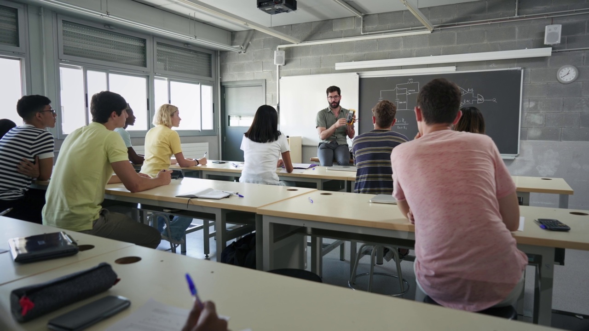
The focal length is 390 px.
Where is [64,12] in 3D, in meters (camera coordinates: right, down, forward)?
(-3.13, -2.08, 5.36)

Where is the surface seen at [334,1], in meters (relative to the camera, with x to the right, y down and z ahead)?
(0.56, -2.29, 5.51)

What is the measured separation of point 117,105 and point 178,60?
5.34m

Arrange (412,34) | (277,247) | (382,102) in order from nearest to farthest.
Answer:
(277,247) < (382,102) < (412,34)

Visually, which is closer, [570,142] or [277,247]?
[277,247]

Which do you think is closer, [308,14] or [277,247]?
[277,247]

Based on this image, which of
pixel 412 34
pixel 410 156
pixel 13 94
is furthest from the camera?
pixel 412 34

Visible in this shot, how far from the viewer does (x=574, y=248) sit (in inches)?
57.7

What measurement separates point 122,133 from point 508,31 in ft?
17.3

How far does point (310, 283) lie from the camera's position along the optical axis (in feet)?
3.59

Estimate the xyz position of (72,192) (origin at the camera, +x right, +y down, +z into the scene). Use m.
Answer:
(-1.24, 0.15, 2.21)

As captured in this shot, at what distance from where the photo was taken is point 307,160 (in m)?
7.18

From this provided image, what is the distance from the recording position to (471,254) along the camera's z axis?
1.27 m

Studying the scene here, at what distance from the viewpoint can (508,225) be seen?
4.72ft

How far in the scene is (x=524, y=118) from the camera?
18.2 feet

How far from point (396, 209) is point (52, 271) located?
1.52 m

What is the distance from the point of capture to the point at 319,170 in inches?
158

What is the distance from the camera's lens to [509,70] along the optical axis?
18.2 ft

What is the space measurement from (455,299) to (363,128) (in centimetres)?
551

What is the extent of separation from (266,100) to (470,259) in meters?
6.66

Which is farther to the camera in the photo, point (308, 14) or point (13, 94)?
point (308, 14)

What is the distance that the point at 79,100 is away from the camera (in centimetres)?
580

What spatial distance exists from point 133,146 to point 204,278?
5.87 meters
